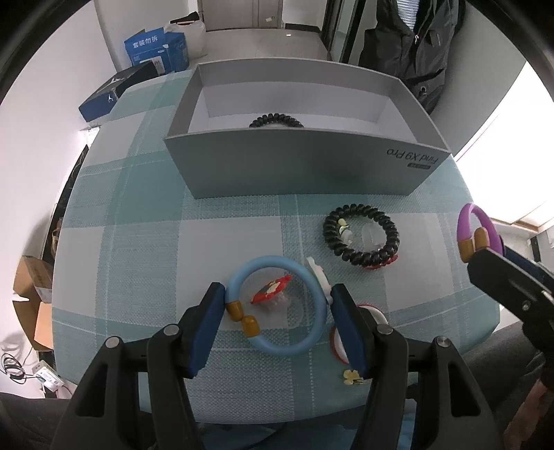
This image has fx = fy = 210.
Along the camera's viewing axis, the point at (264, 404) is 10.3 cm out.
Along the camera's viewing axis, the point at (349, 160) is 11.9 cm out.
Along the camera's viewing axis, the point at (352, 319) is 8.3 cm out.
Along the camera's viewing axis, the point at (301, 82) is 15.2 cm out.
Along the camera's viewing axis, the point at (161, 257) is 13.2 cm out.
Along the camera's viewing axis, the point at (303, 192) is 15.4 cm out.
